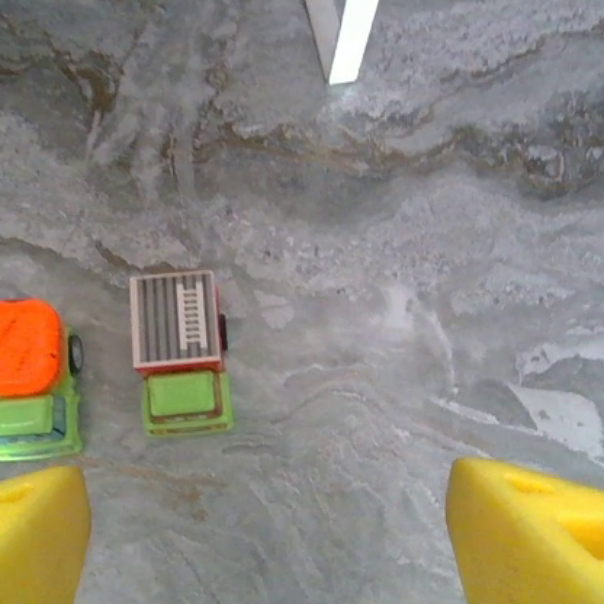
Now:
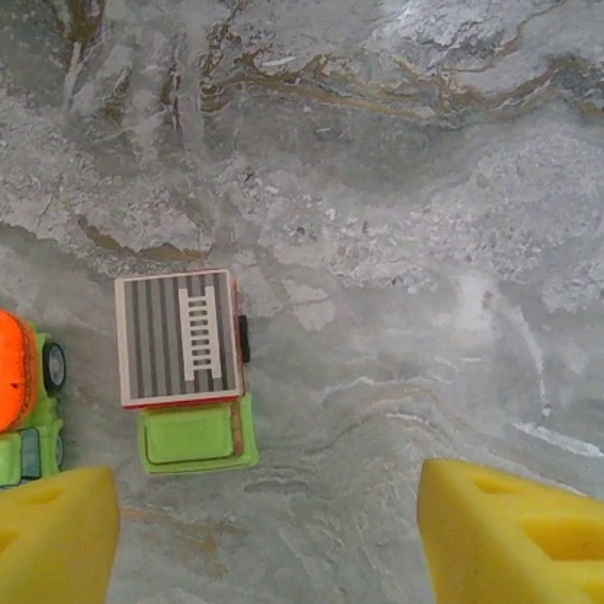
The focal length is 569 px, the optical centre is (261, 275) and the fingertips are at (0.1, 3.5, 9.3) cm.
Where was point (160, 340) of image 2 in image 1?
[162, 320]
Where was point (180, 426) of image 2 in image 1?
[176, 385]
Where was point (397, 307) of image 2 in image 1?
[340, 310]
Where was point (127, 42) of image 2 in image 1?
[135, 112]
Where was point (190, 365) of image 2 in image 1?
[184, 338]
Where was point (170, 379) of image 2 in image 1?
[169, 349]
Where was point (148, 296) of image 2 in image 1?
[154, 289]
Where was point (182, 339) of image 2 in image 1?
[178, 320]
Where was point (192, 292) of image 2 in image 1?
[186, 286]
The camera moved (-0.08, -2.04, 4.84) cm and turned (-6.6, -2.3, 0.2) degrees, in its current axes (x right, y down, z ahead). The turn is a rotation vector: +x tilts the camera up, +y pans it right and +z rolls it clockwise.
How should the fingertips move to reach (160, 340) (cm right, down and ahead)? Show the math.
In image 1: (162, 320)
Lens distortion: small
Without the rotation = (162, 320) rotated by (6.6, 2.3, -0.2) degrees = (186, 255)
Parallax in y = 255 - 340 = -85 px
Pixels from centre = 255 - 275 = -20 px
Depth = (focal length * move down - pixels from centre * move ahead) / parallax = (569 * (-2.04) - (-20) * 4.84) / (-85) = (-1160.76 - (-96.8)) / (-85) = -1063.96 / (-85) = 12.5 cm
Right of the camera = (x - centre x) * depth / focal length = (160 - 261) * 12.5 / 569 = -2.2 cm
Down from the camera = (y - centre y) * depth / focal length = (340 - 275) * 12.5 / 569 = 1.4 cm
Offset = (right, down, depth) - fingertips = (-2.2, 1.4, 12.5) - (0.1, 3.5, 9.3) = (-2.3, -2.1, 3.2) cm
If I closed now, would that point be between the fingertips? no
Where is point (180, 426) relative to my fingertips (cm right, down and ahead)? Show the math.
In image 1: (176, 385)
Lens distortion: small
Without the rotation = (176, 385) rotated by (6.6, 2.3, -0.2) degrees = (201, 318)
Parallax in y = 318 - 426 = -108 px
Pixels from centre = 318 - 275 = 43 px
Depth = (focal length * move down - pixels from centre * move ahead) / parallax = (569 * (-2.04) - 43 * 4.84) / (-108) = (-1160.76 - 208.12) / (-108) = -1368.88 / (-108) = 12.7 cm
Right of the camera = (x - centre x) * depth / focal length = (180 - 261) * 12.7 / 569 = -1.8 cm
Down from the camera = (y - centre y) * depth / focal length = (426 - 275) * 12.7 / 569 = 3.4 cm
Offset = (right, down, depth) - fingertips = (-1.8, 3.4, 12.7) - (0.1, 3.5, 9.3) = (-1.9, -0.1, 3.4) cm
If I closed now, would that point be between the fingertips? no
